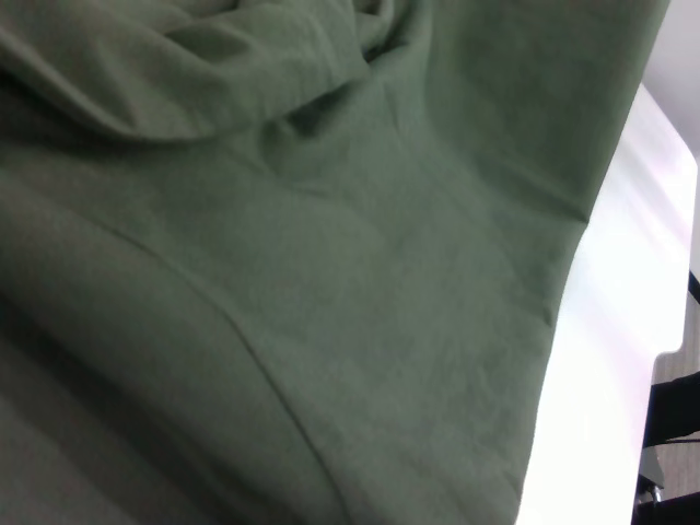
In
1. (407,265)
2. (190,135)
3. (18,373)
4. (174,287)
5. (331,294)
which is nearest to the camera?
(18,373)

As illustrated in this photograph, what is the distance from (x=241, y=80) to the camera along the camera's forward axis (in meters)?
0.211

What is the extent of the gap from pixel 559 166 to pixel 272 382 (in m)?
0.227

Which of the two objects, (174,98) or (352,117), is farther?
(352,117)

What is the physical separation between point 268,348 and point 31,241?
0.229 ft

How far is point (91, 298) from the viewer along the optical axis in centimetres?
15.9

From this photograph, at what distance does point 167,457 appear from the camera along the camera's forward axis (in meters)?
0.167

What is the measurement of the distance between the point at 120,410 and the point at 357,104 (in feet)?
0.583

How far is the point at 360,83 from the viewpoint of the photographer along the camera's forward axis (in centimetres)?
30.0

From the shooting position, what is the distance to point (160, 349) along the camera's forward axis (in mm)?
166

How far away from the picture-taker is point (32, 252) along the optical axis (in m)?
0.153

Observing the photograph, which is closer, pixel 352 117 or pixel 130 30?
pixel 130 30

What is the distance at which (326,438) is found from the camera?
7.47 inches

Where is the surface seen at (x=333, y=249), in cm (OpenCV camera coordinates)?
(-0.4, -0.6, 24.6)

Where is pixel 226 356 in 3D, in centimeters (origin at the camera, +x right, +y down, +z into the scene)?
(-3.1, 2.4, 17.9)

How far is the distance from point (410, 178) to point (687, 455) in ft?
5.942

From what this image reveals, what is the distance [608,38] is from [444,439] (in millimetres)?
247

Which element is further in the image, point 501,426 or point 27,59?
point 501,426

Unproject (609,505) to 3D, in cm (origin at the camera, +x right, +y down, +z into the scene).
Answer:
(11.7, 10.5, 29.6)

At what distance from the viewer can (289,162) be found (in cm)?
24.7

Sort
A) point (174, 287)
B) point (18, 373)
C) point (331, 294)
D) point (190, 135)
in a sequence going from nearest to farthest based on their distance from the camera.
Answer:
1. point (18, 373)
2. point (174, 287)
3. point (190, 135)
4. point (331, 294)

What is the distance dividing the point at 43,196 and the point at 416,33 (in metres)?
0.252

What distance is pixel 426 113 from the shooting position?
344 millimetres
